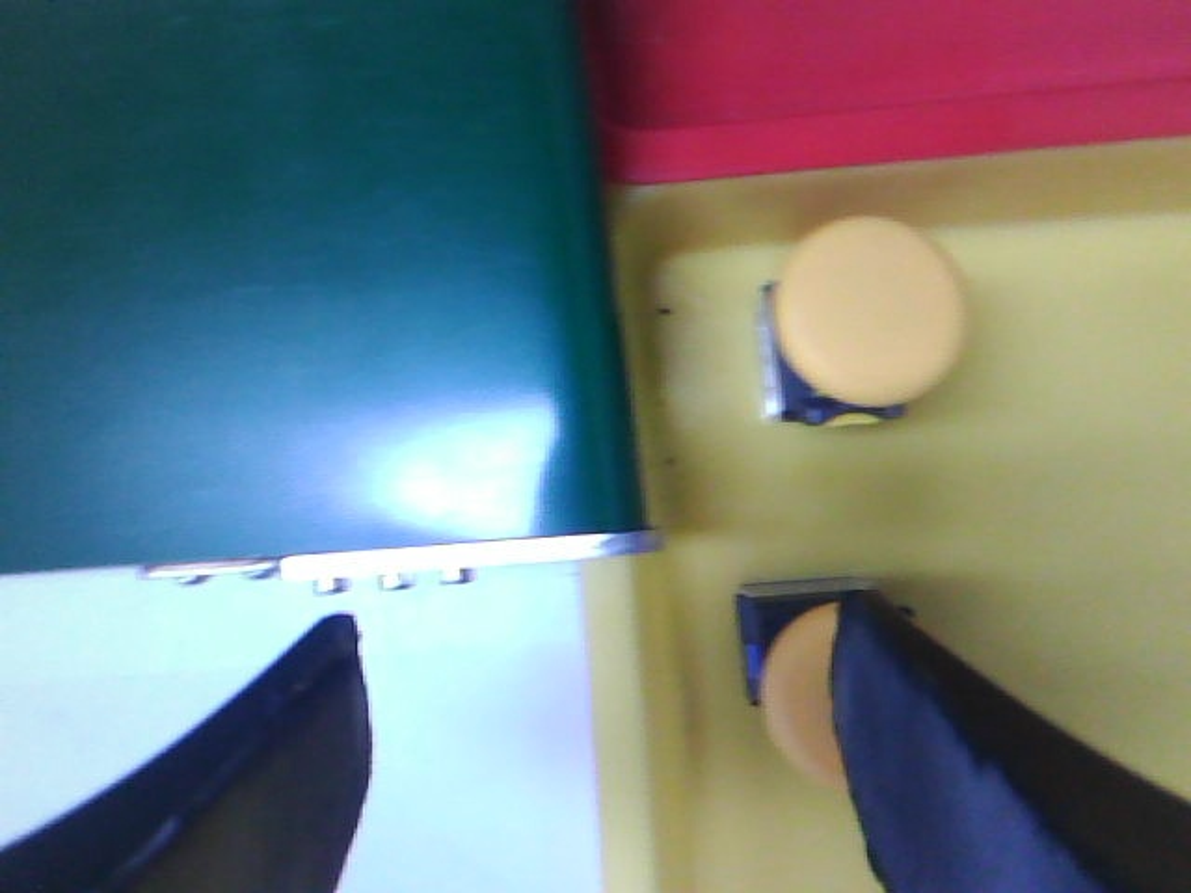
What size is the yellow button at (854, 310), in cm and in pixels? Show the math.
True size ~ 3.7 cm
Edge pixels: (775, 310), (963, 310)
Size in pixels = 963 - 775 = 188 px
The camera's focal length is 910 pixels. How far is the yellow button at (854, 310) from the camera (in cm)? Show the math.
Depth = focal length * true size / size in pixels = 910 * 3.7 / 188 = 17.9 cm
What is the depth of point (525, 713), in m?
0.263
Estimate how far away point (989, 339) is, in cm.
25.7
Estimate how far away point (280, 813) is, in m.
0.085
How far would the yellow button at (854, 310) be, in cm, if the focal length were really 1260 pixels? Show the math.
Depth = focal length * true size / size in pixels = 1260 * 3.7 / 188 = 24.8 cm
